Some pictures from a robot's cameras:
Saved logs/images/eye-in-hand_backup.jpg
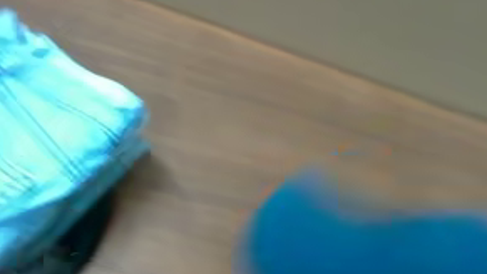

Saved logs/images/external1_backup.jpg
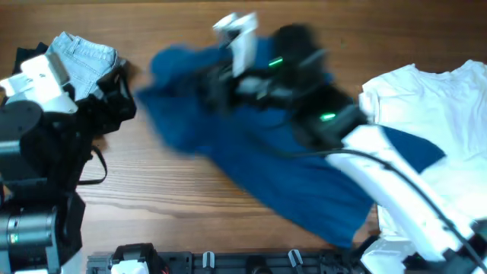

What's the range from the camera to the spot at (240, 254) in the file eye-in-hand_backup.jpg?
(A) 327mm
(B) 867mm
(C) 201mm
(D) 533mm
(D) 533mm
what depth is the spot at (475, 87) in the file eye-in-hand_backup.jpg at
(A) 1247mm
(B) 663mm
(B) 663mm
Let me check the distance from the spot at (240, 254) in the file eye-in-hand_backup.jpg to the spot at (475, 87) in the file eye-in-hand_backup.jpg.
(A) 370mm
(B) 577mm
(A) 370mm
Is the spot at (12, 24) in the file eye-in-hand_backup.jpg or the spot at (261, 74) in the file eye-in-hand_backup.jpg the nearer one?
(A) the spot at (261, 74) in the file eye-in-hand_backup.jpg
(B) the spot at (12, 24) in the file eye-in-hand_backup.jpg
(B) the spot at (12, 24) in the file eye-in-hand_backup.jpg
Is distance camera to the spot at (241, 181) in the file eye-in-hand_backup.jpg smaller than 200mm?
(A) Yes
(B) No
(B) No
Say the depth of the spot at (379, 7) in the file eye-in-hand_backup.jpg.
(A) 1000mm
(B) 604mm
(B) 604mm
